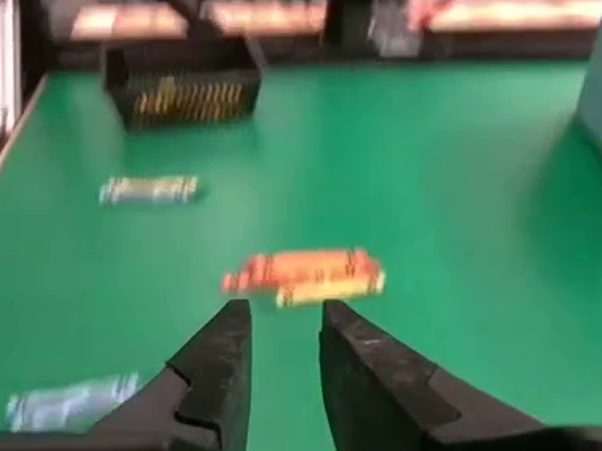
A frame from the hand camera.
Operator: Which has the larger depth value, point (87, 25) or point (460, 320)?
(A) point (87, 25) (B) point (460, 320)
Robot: (A)
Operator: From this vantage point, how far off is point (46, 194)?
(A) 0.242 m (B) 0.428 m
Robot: (B)
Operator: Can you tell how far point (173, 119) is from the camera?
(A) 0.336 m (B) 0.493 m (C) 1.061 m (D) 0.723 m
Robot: (B)
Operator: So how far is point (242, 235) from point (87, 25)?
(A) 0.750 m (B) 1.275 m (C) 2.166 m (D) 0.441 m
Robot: (D)
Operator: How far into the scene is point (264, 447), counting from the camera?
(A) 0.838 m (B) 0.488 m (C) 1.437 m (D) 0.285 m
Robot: (D)
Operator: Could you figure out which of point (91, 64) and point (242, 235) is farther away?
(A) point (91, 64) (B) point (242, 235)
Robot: (A)
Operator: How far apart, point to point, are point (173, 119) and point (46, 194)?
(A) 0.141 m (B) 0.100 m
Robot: (A)
